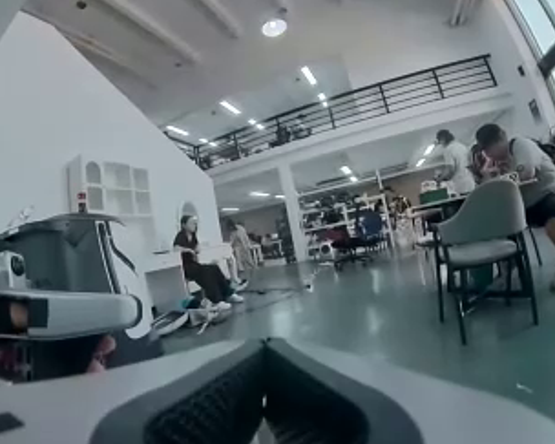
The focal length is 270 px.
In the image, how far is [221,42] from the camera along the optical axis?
658.9cm

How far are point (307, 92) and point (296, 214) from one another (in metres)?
3.567

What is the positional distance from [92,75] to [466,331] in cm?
457.0

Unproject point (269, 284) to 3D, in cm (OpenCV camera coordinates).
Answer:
(-12.4, 94.5, 415.9)

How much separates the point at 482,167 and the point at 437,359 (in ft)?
4.591

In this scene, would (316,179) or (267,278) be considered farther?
(316,179)

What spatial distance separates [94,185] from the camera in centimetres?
258.0

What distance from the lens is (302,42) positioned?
6.196 metres

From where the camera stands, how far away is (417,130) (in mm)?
5268

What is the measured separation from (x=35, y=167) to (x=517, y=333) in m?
3.833

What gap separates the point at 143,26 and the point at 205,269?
6.057 m

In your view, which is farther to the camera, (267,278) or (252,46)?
(252,46)

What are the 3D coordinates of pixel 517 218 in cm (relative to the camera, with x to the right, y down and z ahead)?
(117.1, -0.5, 111.1)

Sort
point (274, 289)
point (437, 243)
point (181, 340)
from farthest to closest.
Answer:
1. point (274, 289)
2. point (181, 340)
3. point (437, 243)

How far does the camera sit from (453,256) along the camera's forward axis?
1330mm

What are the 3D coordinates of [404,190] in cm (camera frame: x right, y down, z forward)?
(323.8, -77.2, 668.6)

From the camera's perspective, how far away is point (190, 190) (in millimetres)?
4468

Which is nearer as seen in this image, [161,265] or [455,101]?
[161,265]

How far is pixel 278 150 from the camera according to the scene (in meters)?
6.293

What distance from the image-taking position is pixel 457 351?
46.73 inches

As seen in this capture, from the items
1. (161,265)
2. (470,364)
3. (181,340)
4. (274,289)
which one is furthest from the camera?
(274,289)

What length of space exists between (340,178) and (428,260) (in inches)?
149.86

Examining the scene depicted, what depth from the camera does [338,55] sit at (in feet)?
19.790
